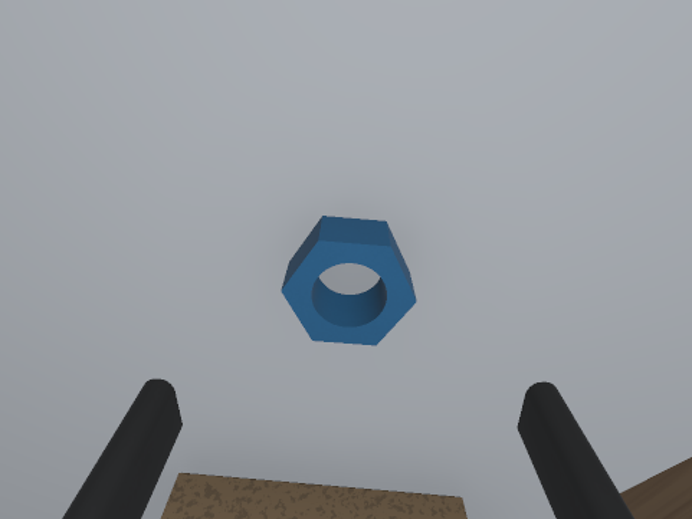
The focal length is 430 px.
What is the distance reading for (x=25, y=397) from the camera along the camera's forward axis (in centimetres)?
16.0

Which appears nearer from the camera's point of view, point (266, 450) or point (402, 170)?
point (402, 170)

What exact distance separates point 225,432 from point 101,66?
0.426 ft

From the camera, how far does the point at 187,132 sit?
0.374ft

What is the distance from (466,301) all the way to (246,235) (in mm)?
72

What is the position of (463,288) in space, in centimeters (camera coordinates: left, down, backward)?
(-3.7, 0.9, -13.5)

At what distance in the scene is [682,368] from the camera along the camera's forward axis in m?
0.149

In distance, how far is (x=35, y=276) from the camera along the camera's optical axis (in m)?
0.136

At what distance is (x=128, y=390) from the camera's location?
157 millimetres

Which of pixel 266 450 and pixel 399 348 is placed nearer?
pixel 399 348

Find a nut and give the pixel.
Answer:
(348,309)

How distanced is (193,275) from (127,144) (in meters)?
0.042

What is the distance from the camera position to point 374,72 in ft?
0.349

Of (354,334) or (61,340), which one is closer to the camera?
(354,334)

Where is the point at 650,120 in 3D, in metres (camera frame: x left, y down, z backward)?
(-0.079, -0.036, -0.111)

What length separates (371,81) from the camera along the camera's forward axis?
0.107 m

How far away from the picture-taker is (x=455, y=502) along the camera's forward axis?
0.590 ft

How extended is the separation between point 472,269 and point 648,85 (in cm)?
6.4
